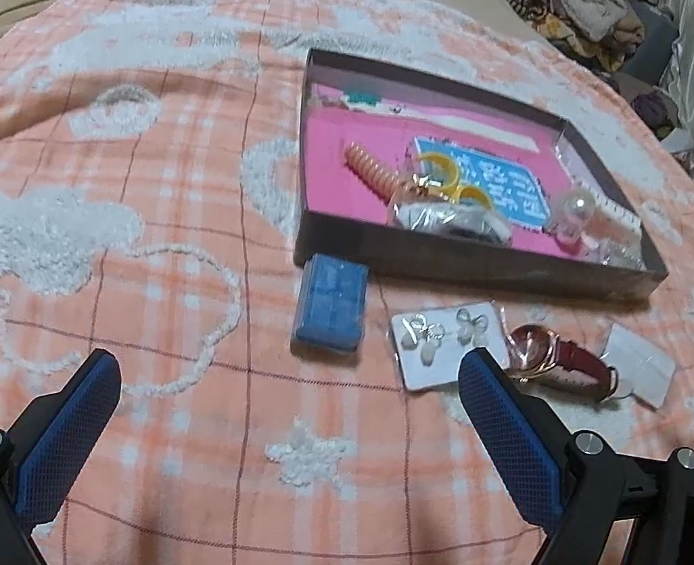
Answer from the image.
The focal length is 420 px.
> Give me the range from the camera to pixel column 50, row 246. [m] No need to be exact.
Pixel column 50, row 246 lies at roughly 0.19 metres from the camera.
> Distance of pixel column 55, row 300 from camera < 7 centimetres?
no
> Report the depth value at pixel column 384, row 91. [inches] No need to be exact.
From where the picture was taken, pixel column 384, row 91 is about 15 inches away.
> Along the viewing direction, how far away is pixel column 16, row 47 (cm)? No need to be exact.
The camera sees pixel column 16, row 47 at a depth of 31 centimetres.
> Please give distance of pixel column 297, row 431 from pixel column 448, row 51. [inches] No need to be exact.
The segment joining pixel column 297, row 431 and pixel column 448, row 51 has a length of 23 inches.
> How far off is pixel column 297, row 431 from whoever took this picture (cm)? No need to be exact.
The distance between the lens and pixel column 297, row 431 is 18 centimetres.
